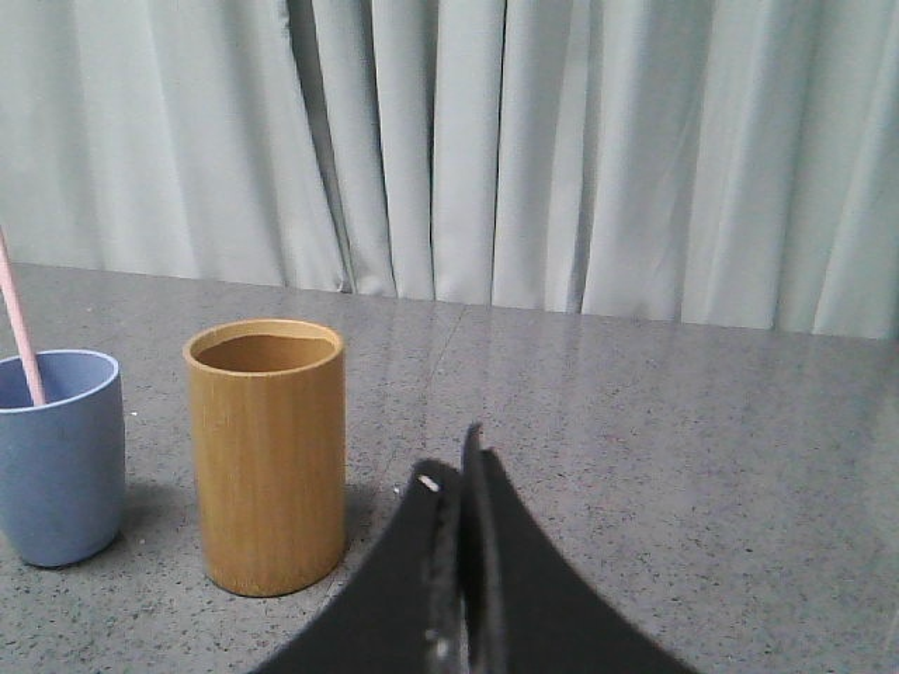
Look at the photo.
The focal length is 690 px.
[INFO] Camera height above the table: 270 millimeters
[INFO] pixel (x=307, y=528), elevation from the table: 38 millimeters
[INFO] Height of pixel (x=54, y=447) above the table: 80 millimeters
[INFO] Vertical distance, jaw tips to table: 200 millimeters
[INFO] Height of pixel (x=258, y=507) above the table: 56 millimeters
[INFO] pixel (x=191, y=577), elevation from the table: 0 millimeters
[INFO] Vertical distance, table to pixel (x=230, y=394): 118 millimeters
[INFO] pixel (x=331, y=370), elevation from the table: 122 millimeters
